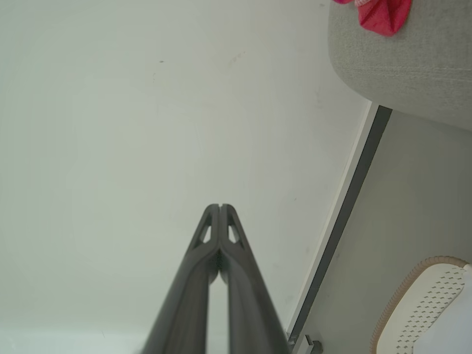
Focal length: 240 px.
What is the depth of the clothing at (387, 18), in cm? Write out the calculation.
Real size ≈ 3.6 cm
Opposite edges: (359, 18), (406, 18)
Apparent size = 406 - 359 = 47 px
Distance = focal length * real size / apparent size = 240 * 3.6 / 47 = 18.4 cm
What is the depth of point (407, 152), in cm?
57.5
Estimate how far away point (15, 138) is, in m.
0.590
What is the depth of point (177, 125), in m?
0.606
